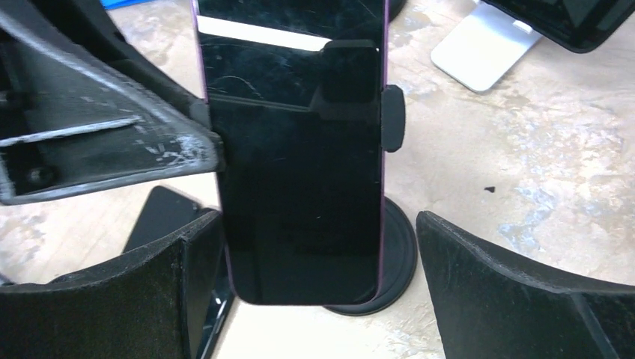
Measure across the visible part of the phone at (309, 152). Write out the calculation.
True span ≈ 6.3 cm
Endpoints: (225, 152), (383, 152)
Span in the image = 383 − 225 = 158 px
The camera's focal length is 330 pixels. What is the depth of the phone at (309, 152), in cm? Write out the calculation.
Distance from the camera = focal length × true span / span in the image = 330 × 6.3 / 158 = 13.2 cm
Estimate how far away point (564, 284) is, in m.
0.07
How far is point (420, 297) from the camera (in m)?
0.28
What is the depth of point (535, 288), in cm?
6.7
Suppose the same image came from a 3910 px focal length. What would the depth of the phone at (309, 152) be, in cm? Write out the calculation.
Distance from the camera = focal length × true span / span in the image = 3910 × 6.3 / 158 = 155.9 cm
